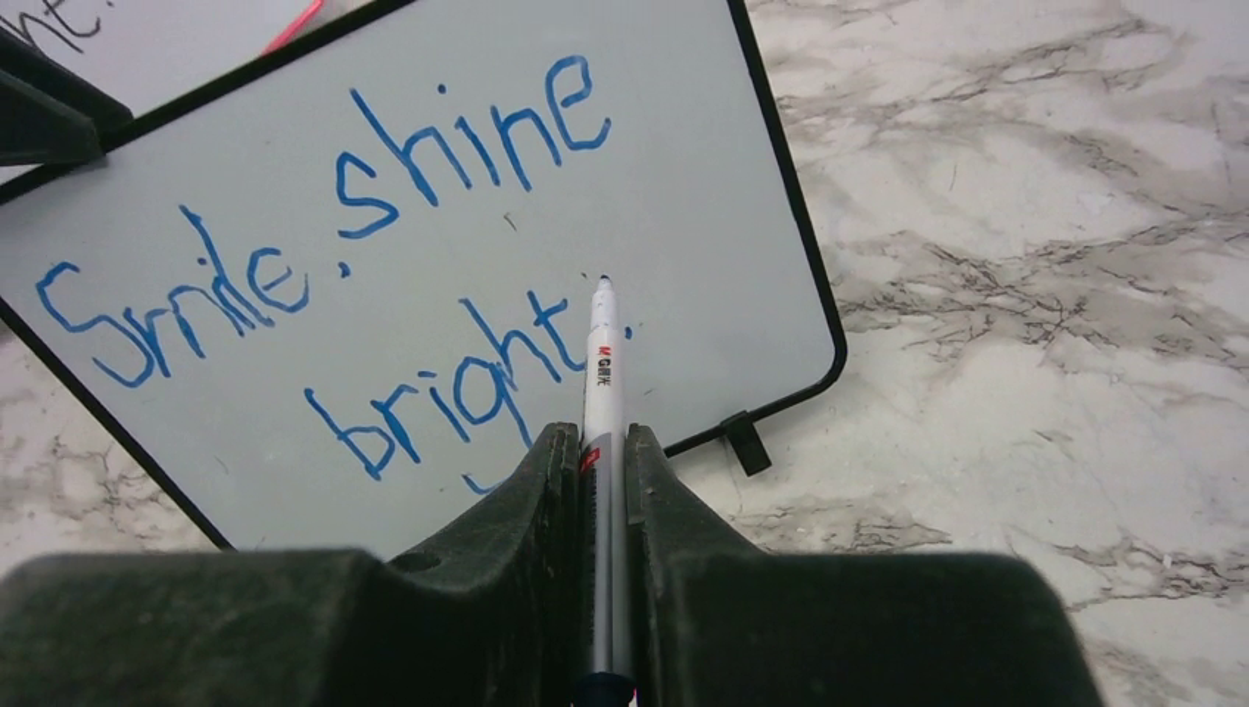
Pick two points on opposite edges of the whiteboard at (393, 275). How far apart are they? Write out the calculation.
Real size ≈ 29.6 cm
Edges: (76, 393), (779, 134)
Apparent size = √((779 - 76)² + (393 - 134)²) = 749 px
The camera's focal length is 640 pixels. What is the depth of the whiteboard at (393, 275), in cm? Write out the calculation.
Distance = focal length × real size / apparent size = 640 × 29.6 / 749 = 25.3 cm
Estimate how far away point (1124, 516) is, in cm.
26.2
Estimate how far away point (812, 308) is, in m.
0.27
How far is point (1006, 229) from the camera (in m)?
0.33
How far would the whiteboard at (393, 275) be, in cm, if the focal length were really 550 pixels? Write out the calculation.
Distance = focal length × real size / apparent size = 550 × 29.6 / 749 = 21.7 cm
